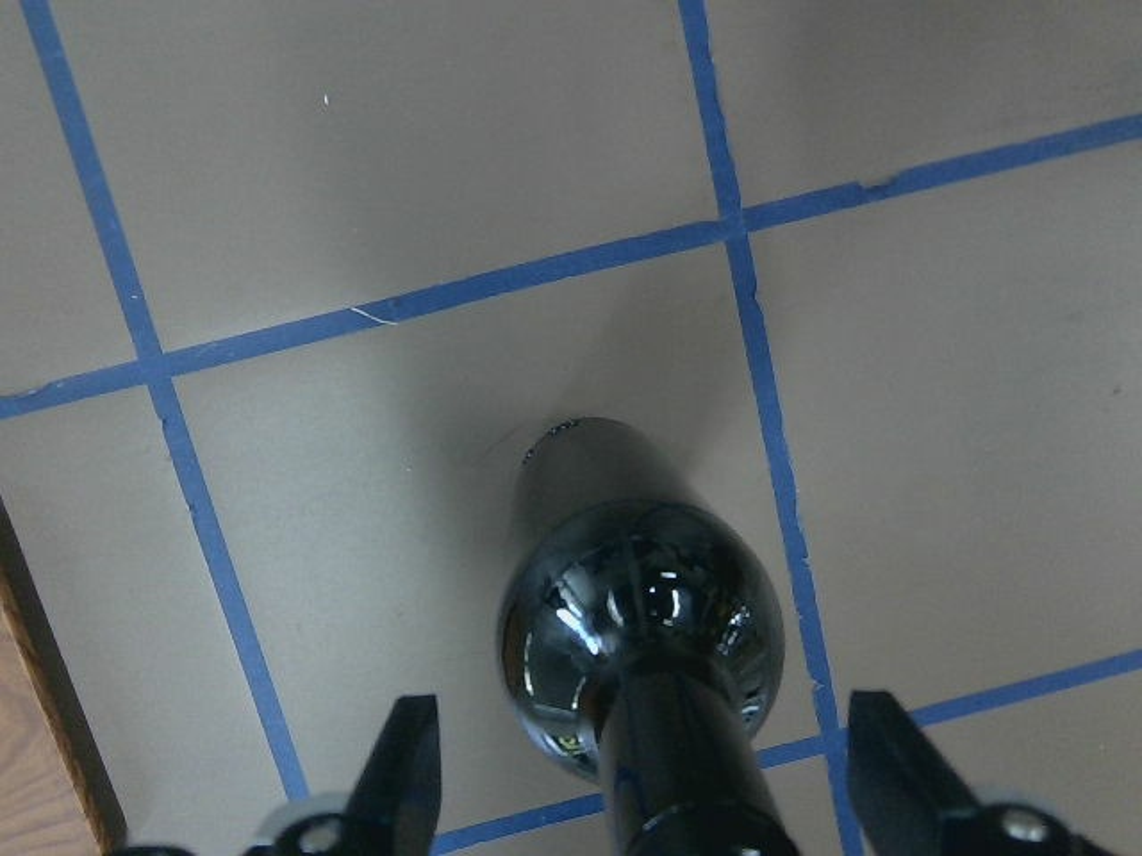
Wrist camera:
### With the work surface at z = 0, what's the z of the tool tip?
approx. 19.7 centimeters

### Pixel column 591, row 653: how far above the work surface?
approx. 17.2 centimeters

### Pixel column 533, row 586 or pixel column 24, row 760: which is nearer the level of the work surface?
pixel column 24, row 760

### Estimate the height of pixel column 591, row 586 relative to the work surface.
approx. 16.2 centimeters

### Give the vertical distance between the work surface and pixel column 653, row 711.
approx. 19.8 centimeters

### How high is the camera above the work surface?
approx. 34.2 centimeters

